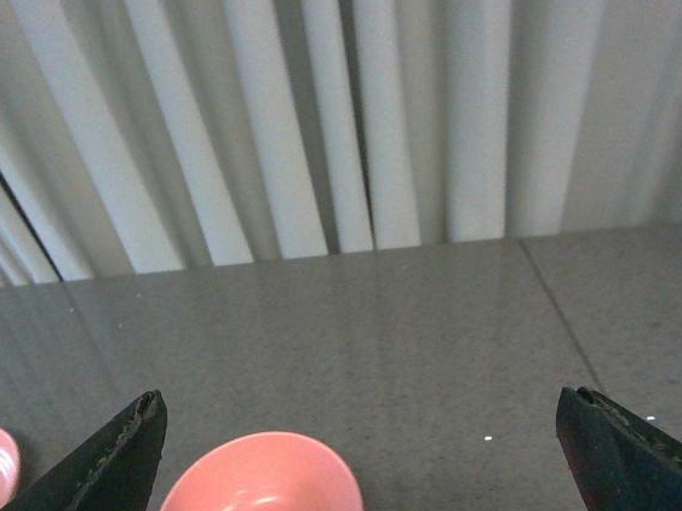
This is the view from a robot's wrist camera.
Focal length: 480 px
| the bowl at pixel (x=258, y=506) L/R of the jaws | Left. |
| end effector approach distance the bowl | 16.0 centimetres. |
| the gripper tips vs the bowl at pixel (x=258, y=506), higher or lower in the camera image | Higher. |
